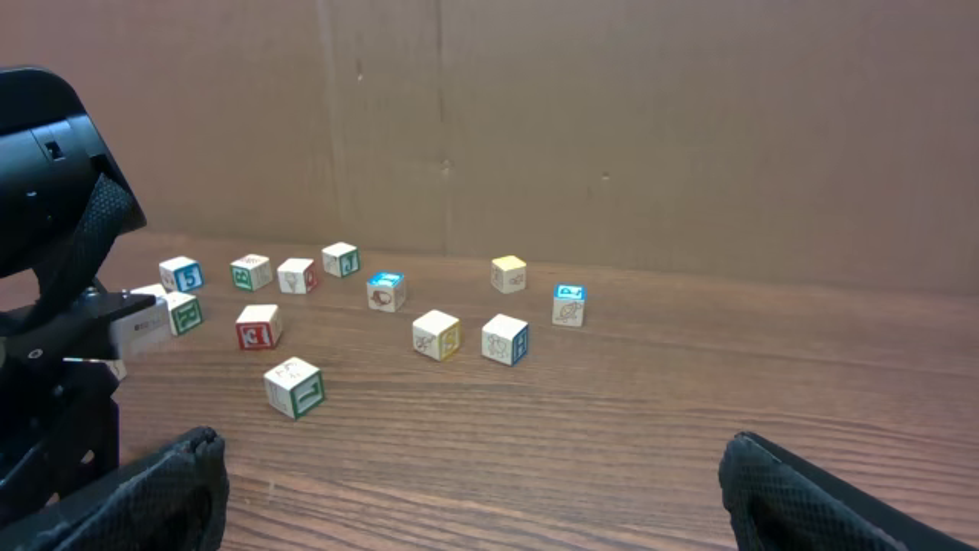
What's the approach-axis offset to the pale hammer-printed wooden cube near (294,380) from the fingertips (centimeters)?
About 22.7 centimeters, forward only.
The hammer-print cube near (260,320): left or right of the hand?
Left.
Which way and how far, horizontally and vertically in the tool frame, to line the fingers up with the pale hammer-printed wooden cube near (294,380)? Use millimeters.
Aligning the claw with the pale hammer-printed wooden cube near (294,380) in the gripper's own frame takes 142 millimeters to the left and 152 millimeters down.
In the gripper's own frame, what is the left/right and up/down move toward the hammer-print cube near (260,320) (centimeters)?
The in-plane displacement from the gripper axis to the hammer-print cube near (260,320) amounts to 20.3 centimeters to the left and 15.1 centimeters down.
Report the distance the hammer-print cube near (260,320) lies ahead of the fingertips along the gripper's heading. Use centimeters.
It's 31.3 centimeters.
